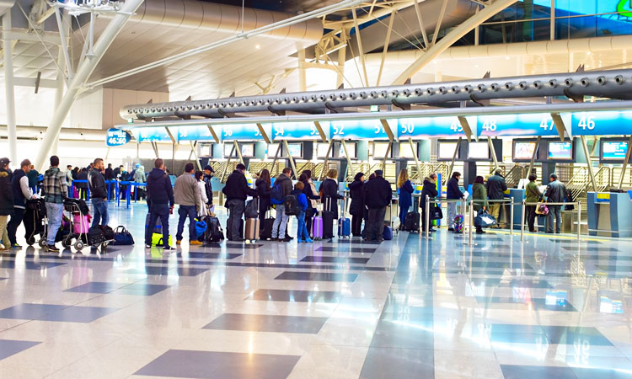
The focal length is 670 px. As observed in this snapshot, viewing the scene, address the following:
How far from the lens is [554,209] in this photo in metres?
17.8

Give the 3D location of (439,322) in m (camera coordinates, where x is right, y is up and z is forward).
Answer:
(1.15, -1.24, 6.23)

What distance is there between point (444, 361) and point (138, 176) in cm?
2485

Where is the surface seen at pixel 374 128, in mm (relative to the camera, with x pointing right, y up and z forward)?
(1711, 1785, 19547)

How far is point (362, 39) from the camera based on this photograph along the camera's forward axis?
31.8 meters

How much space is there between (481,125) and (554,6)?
11.2m

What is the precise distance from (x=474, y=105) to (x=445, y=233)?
350cm

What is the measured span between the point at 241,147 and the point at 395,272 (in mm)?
18044

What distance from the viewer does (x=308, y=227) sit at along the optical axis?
49.4 feet

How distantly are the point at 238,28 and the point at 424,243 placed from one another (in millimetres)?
11117

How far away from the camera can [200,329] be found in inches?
228

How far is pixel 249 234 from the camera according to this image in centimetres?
1385

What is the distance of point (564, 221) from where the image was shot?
19.0 metres

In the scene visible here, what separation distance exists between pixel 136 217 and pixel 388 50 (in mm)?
16661

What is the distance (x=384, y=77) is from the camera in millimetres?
37406

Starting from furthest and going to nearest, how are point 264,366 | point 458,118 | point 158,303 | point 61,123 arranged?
point 61,123
point 458,118
point 158,303
point 264,366

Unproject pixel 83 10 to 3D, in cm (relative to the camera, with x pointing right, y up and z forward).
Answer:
(-535, 413, 1541)

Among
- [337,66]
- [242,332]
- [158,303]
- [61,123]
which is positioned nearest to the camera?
[242,332]

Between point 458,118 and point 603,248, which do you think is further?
point 458,118

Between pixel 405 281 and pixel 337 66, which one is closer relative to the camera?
pixel 405 281

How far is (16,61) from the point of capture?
2680 cm

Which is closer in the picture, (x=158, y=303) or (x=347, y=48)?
(x=158, y=303)

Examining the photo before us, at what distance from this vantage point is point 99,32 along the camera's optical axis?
21.0 metres
